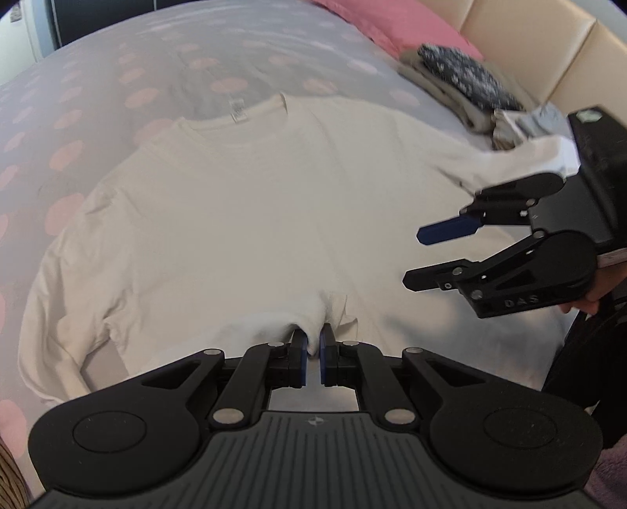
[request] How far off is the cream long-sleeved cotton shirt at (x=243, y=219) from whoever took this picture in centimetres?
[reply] roughly 32 cm
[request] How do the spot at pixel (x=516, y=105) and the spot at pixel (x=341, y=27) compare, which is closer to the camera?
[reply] the spot at pixel (x=516, y=105)
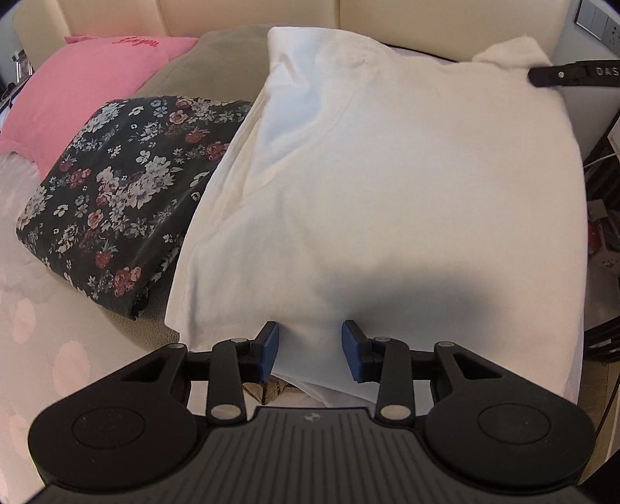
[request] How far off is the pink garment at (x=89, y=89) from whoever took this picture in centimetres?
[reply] roughly 34 cm
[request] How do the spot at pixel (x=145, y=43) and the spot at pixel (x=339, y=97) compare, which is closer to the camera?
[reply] the spot at pixel (x=339, y=97)
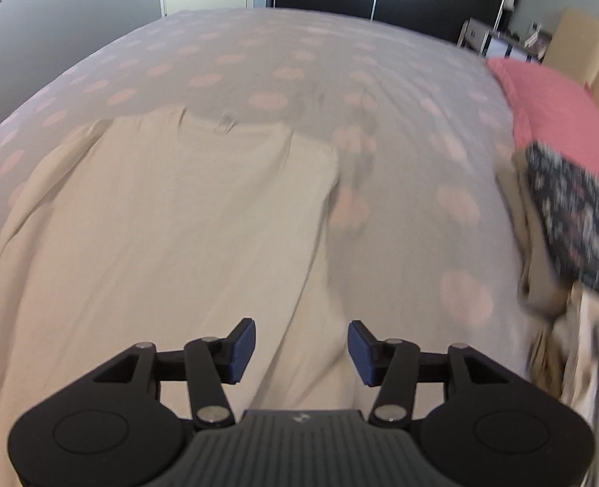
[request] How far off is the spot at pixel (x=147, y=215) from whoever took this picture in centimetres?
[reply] roughly 33 cm
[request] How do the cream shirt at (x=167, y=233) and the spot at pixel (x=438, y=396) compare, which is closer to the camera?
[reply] the spot at pixel (x=438, y=396)
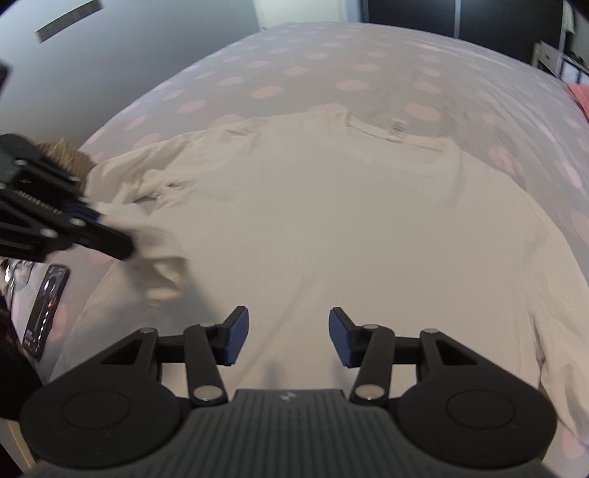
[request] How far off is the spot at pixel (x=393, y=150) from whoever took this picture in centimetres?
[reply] roughly 37 cm
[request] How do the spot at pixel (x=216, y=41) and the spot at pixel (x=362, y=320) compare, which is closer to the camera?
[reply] the spot at pixel (x=362, y=320)
